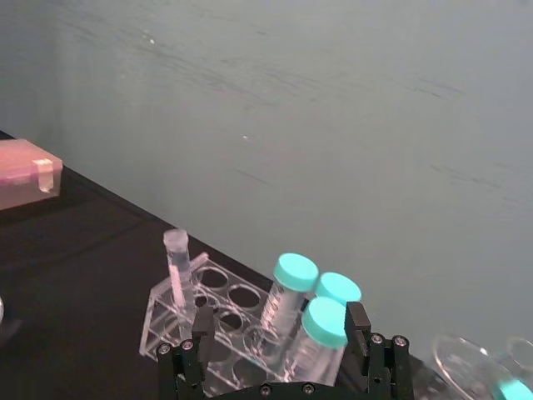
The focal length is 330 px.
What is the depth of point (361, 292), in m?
0.787
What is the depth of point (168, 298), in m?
0.266
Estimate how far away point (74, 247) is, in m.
0.388
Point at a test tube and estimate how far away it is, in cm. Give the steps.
Position in the image: (313, 353)
Edge pixels: (296, 336), (339, 351)
Size in pixels = √((339 − 296)² + (351 − 336)²) = 46 px
Physical size ≈ 3.1 cm
Distance = focal length × physical size ÷ size in pixels = 330 × 3.1 ÷ 46 = 22.2 cm
